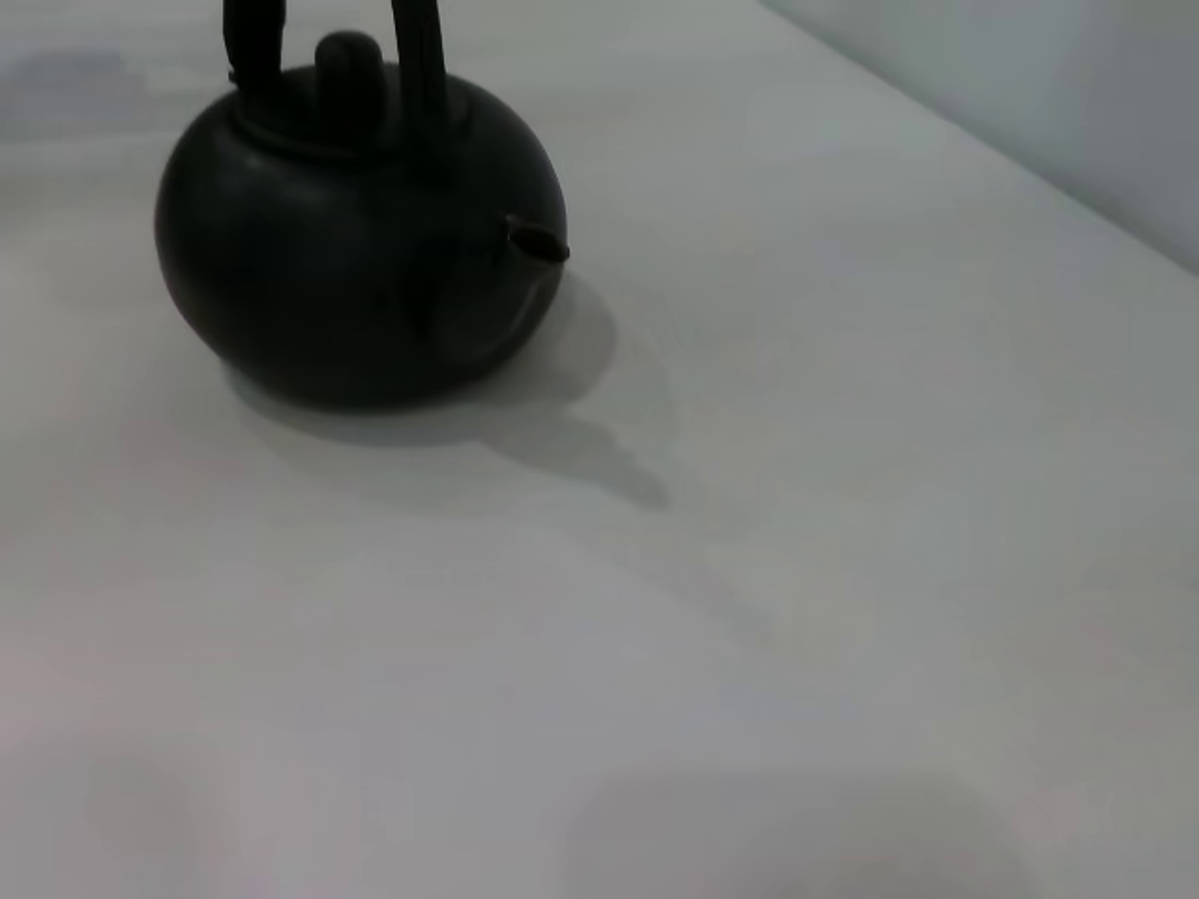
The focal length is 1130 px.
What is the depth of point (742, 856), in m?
0.256
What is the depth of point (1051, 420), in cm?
38.2
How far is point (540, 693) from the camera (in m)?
0.289
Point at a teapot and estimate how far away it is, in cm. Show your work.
Position in the image: (356, 246)
Edge pixels: (156, 204), (564, 204)
Apparent size = 564 - 156 = 408 px
Real size ≈ 12.5 cm
Distance = focal length × real size / apparent size = 1130 × 12.5 / 408 = 34.6 cm
